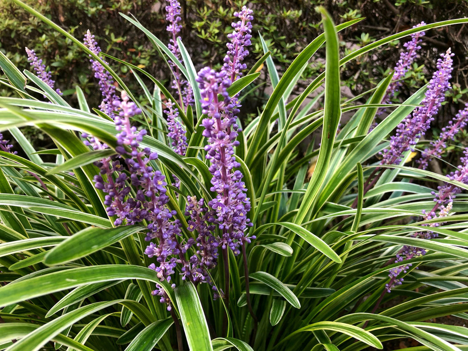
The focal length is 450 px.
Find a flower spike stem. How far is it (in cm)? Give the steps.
Location: (249, 294)
Endpoints: (242, 243), (254, 340)
Size in pixels = √((254 - 242)² + (340 - 243)²) = 98 px
True size ≈ 7.5 cm
Depth = focal length × true size / size in pixels = 450 × 7.5 / 98 = 34.4 cm
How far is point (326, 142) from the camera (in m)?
0.33
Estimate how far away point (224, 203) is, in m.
0.28
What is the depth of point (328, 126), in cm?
32.0
